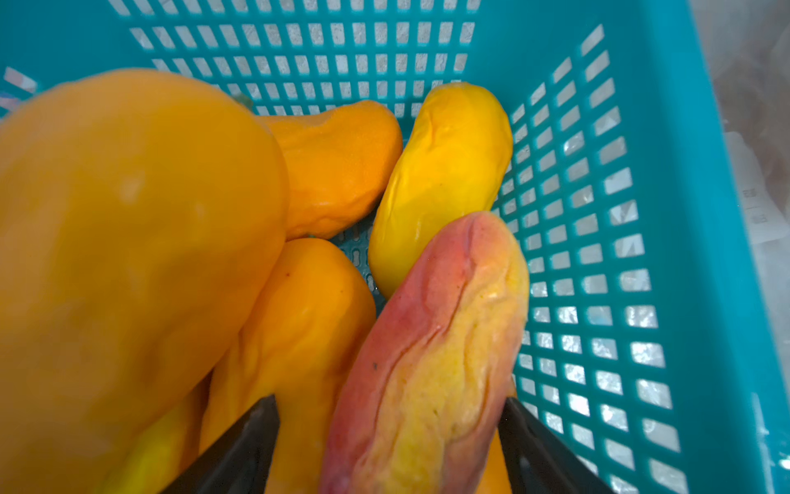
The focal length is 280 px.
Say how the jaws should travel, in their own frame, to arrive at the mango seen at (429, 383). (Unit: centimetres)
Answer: 1.0 right, 2.8 up, 1.3 back
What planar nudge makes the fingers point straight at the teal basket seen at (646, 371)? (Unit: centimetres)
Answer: 8.1 right, 1.7 up
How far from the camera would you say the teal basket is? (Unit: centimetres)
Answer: 8.7
